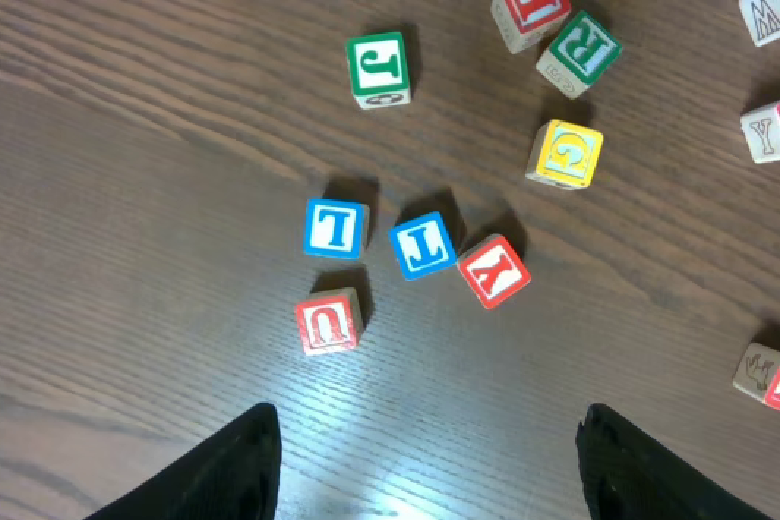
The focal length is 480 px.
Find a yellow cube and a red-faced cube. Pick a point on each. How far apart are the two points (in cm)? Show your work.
Yellow cube: pixel (567, 144), depth ≈ 25.0 cm
Red-faced cube: pixel (496, 273), depth ≈ 25.8 cm
Gap across the image ≈ 7.7 cm
Depth gap = 25.8 - 25.0 = 0.8 cm
Distance = √(gap across the image² + depth gap²) = √(7.7² + 0.8²) = 7.7 cm
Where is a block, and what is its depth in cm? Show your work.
Location: (379, 71)
Edges: (349, 75), (407, 67)
Size in the image = √((407 - 349)² + (75 - 67)²) = 59 px
Real size ≈ 3.1 cm
Distance from the camera = focal length × real size / size in the image = 480 × 3.1 / 59 = 25.2 cm
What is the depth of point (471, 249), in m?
0.267
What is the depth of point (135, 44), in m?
0.276
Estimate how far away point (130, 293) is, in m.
0.292
